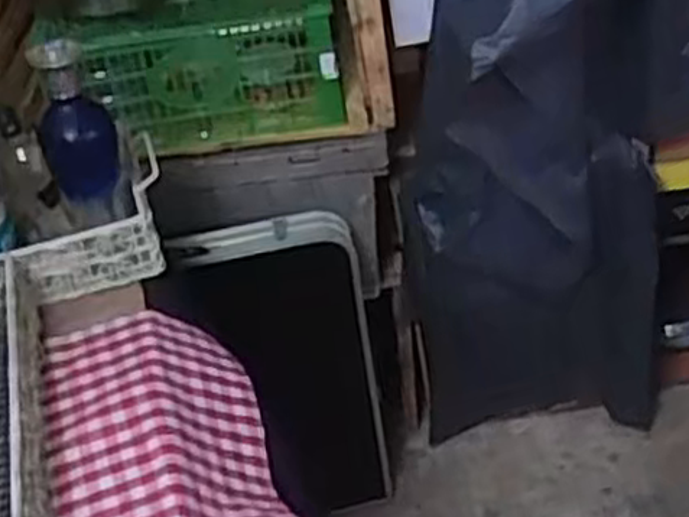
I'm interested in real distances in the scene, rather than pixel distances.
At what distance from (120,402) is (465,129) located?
612 mm

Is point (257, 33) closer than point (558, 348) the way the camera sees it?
Yes

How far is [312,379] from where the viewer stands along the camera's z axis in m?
1.624

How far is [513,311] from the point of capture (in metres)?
1.649

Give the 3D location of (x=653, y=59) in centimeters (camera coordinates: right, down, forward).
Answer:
(44.9, -28.8, 137.0)

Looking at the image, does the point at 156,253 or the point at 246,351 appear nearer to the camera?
the point at 156,253

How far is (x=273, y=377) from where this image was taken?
159.7 cm

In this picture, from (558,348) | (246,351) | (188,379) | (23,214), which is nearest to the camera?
(188,379)

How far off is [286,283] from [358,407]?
12.88 inches

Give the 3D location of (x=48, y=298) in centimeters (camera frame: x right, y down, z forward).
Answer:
(-31.3, 4.1, 108.8)

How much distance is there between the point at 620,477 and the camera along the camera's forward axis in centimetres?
168.2

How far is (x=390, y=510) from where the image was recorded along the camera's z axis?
1.696 metres

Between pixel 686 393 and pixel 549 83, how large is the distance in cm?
77.8

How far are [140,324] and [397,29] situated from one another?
22.31 inches

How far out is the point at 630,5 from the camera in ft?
4.164

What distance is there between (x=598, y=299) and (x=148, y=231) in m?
0.872

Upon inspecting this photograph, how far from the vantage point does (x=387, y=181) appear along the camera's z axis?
4.796ft

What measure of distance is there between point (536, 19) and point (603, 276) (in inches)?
22.57

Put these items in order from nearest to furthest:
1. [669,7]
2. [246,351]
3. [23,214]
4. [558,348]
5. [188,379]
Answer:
1. [188,379]
2. [23,214]
3. [669,7]
4. [246,351]
5. [558,348]

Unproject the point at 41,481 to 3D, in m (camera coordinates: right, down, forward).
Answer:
(-0.253, 0.186, 0.870)

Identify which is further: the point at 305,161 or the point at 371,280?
the point at 371,280

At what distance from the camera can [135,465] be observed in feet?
2.912

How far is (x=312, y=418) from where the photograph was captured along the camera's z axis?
166.3 cm
